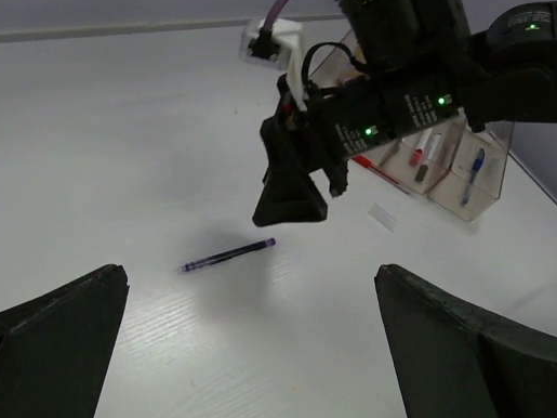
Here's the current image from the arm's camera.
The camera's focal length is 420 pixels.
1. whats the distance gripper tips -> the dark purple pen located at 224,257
0.322 meters from the fingertips.
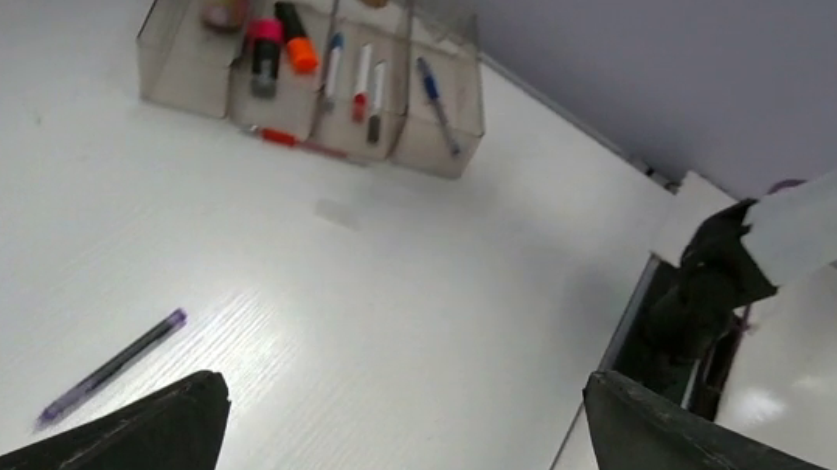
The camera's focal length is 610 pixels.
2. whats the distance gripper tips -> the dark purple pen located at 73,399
0.328 meters from the fingertips.
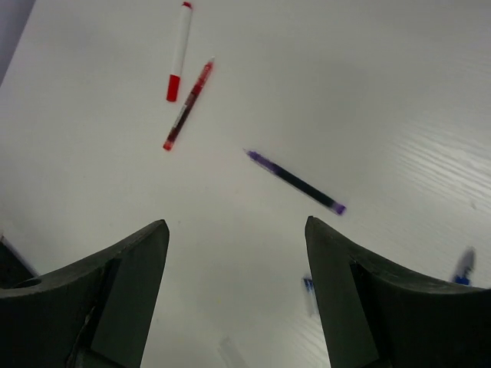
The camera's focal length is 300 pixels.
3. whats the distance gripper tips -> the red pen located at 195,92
0.252 meters from the fingertips.
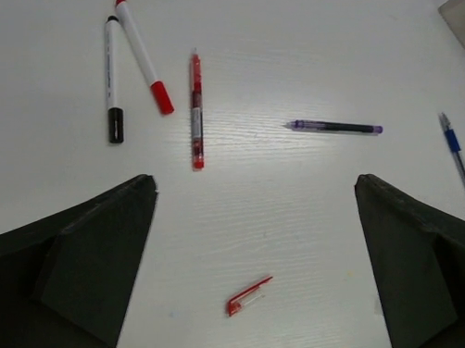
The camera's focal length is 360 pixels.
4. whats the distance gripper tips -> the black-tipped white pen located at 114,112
0.216 meters from the fingertips.
